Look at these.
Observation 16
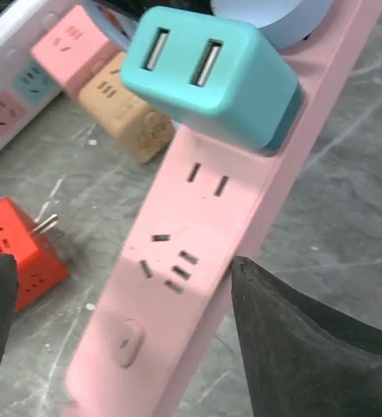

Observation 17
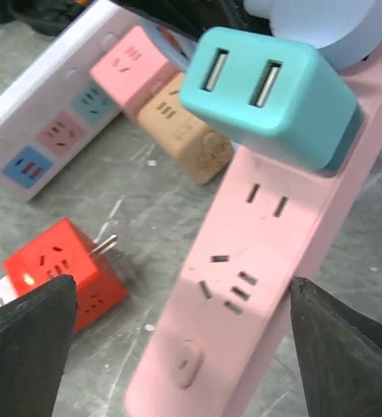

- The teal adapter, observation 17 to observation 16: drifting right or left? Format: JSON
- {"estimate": "left"}
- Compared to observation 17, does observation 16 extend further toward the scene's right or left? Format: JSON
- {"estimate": "right"}
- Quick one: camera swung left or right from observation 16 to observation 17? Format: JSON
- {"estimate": "left"}
